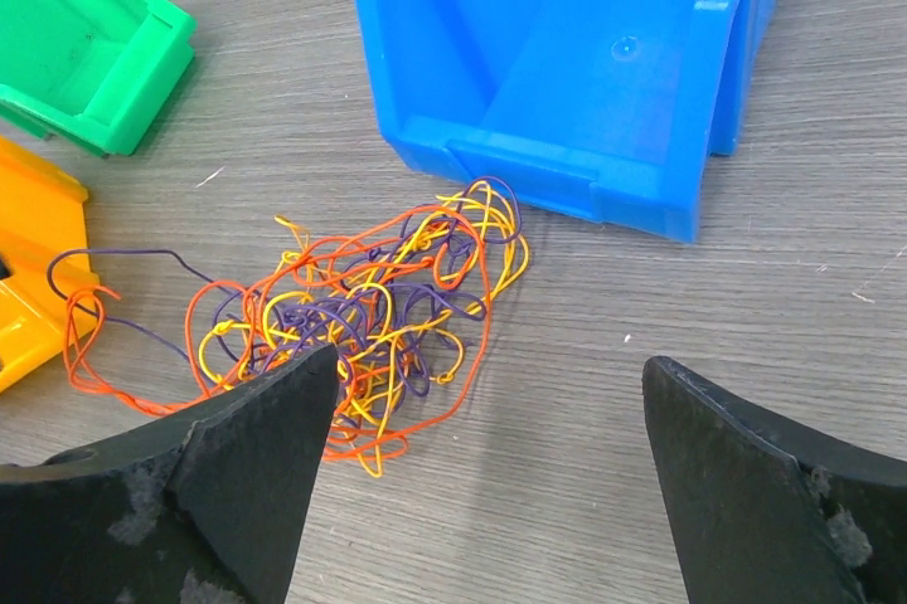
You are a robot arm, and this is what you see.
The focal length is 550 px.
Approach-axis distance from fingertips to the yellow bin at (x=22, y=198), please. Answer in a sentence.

To be level with the yellow bin, the gripper must still advance 19.1 cm.

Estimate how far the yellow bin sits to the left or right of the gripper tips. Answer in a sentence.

The lateral shift required before the jaws line up with the yellow bin is 30.6 cm to the left.

